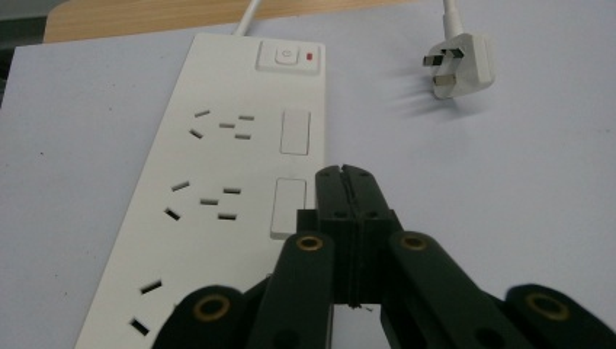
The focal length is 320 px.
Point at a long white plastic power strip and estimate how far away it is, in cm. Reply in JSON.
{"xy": [218, 181], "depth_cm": 14.7}
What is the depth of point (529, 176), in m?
0.193
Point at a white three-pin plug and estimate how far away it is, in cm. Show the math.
Pixel: (459, 66)
Edges: (443, 19), (470, 93)
Apparent size = √((470 − 443)² + (93 − 19)²) = 79 px
Real size ≈ 5.3 cm
Depth = focal length × real size / apparent size = 320 × 5.3 / 79 = 21.5 cm
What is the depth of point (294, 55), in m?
0.195
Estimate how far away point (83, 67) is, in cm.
21.3
